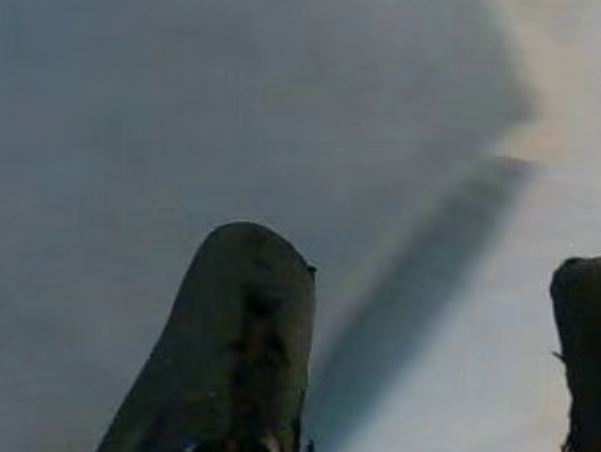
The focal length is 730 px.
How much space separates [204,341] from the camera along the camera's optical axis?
0.07 m

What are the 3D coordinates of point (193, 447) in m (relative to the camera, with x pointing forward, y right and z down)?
(0.061, -0.008, 0.018)

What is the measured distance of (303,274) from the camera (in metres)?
0.09

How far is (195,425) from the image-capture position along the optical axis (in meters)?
0.06

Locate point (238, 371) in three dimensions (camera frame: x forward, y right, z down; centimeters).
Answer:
(6.7, -0.5, 1.3)

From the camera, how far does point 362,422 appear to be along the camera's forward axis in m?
0.29

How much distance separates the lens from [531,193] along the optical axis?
404mm

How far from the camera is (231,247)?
8.9cm

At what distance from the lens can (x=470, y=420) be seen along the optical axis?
27.9cm

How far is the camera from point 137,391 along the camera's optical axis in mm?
69

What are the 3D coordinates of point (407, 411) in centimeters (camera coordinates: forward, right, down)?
(28.8, 4.3, 7.3)

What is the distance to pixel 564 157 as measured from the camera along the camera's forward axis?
0.43 metres
